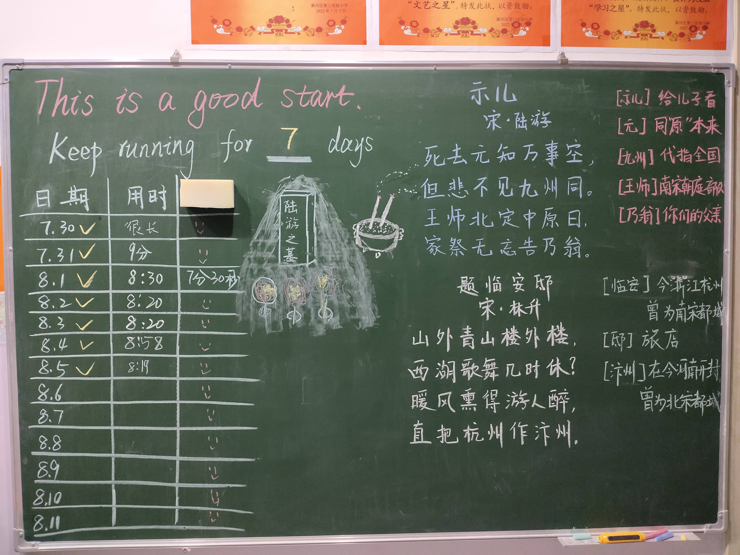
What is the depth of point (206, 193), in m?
0.909
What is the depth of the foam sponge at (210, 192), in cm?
92.2
